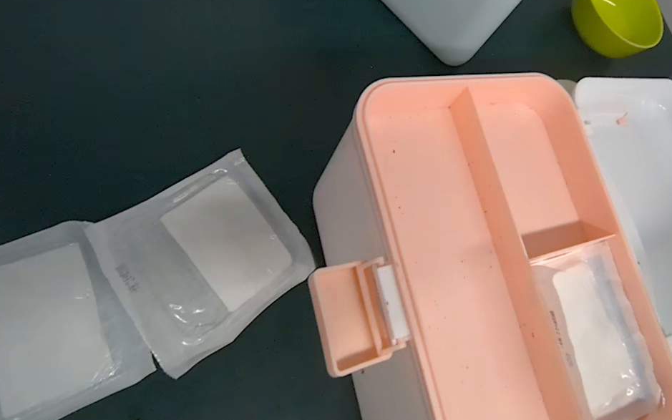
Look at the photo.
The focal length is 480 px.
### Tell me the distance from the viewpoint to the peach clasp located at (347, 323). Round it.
roughly 23 centimeters

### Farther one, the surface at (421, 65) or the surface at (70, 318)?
the surface at (421, 65)

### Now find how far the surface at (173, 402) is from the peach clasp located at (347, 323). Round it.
roughly 14 centimeters

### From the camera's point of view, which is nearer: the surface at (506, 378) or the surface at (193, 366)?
the surface at (506, 378)

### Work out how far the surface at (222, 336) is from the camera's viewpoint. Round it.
roughly 32 centimeters

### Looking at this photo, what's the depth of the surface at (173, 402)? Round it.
roughly 31 centimeters

